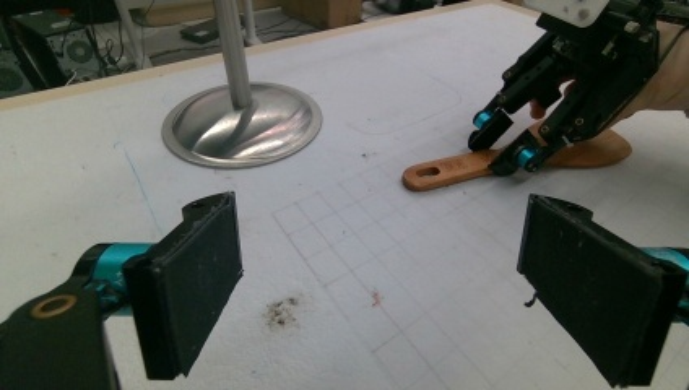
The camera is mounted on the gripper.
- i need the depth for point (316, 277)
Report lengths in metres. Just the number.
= 0.22
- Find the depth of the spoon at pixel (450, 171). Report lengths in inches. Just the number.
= 11
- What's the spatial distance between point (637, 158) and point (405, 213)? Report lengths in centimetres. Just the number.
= 24
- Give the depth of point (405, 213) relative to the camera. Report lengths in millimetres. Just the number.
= 260
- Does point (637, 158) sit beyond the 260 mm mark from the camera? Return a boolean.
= True
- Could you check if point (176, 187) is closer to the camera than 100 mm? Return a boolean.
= False
